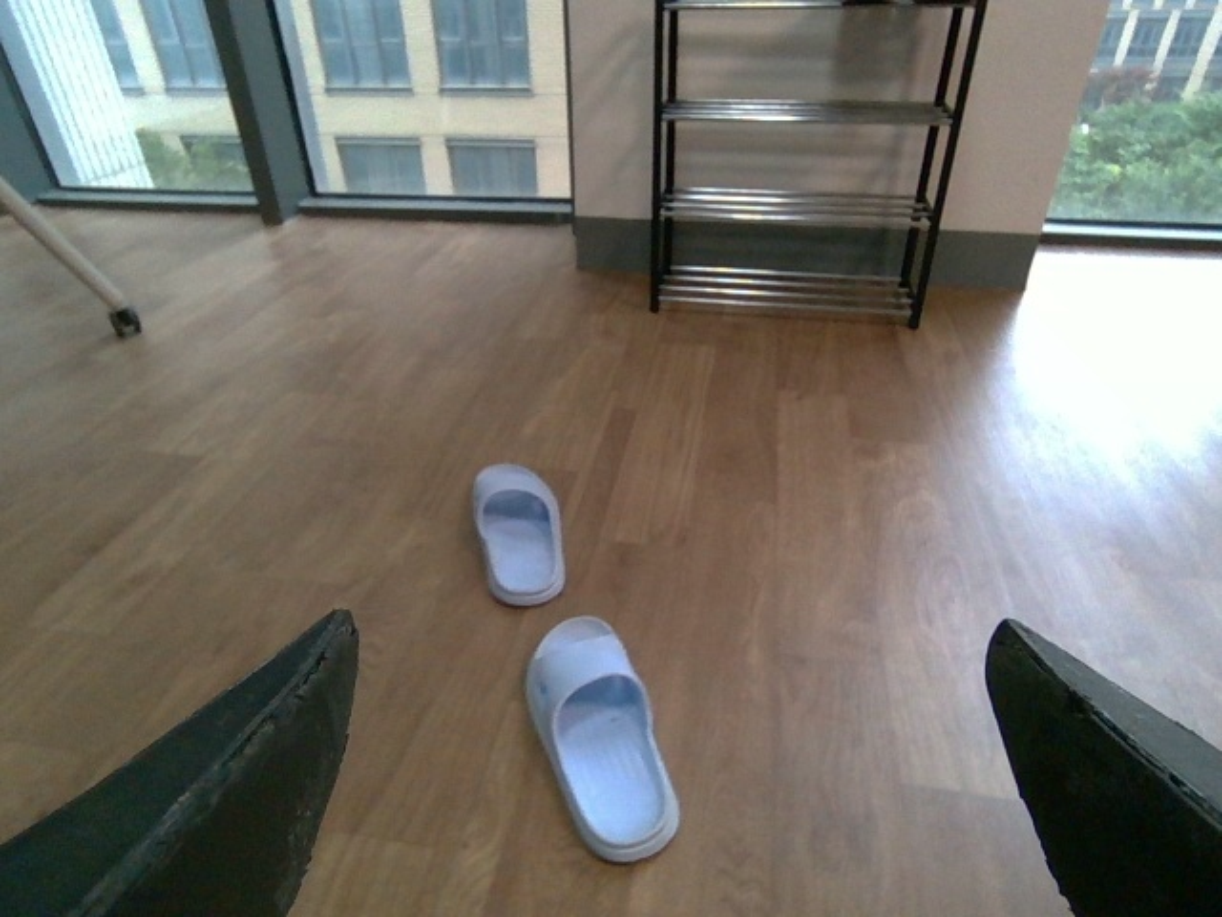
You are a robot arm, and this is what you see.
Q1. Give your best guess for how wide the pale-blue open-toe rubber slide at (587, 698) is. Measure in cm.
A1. 9.6 centimeters

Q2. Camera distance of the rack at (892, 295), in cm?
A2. 166.3 centimeters

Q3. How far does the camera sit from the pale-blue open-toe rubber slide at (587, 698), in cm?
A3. 70.7 centimeters

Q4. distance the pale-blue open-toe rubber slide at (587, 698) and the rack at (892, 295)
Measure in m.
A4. 1.294 meters

